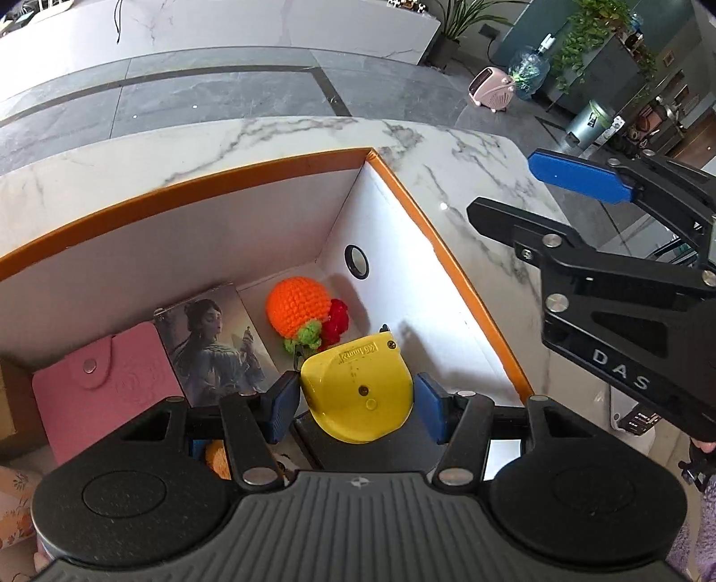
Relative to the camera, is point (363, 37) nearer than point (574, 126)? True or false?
True.
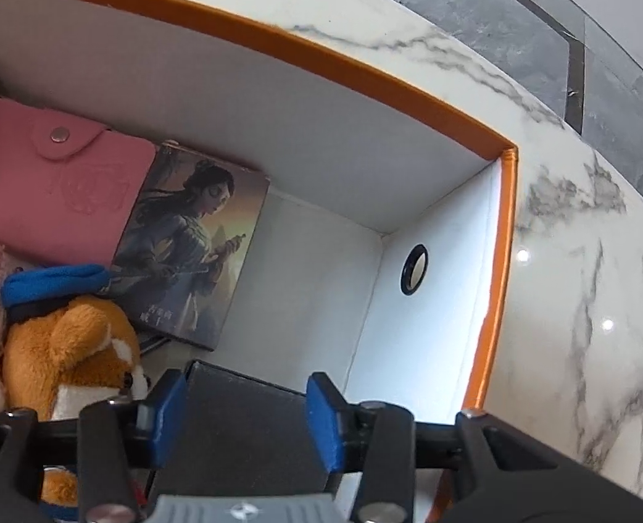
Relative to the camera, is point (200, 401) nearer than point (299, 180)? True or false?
True.
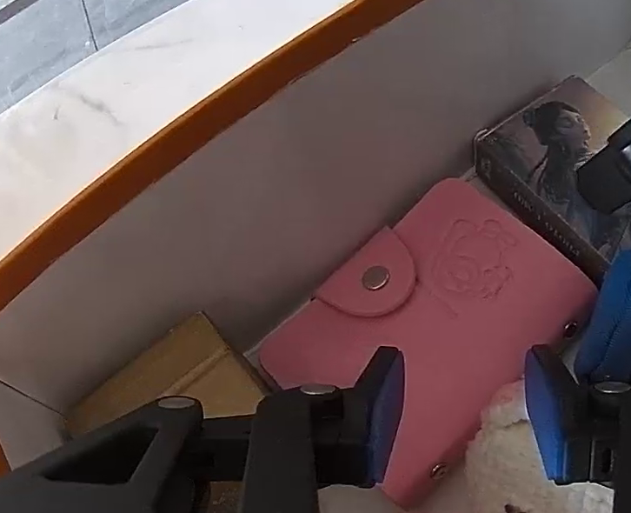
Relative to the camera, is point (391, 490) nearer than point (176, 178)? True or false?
False.
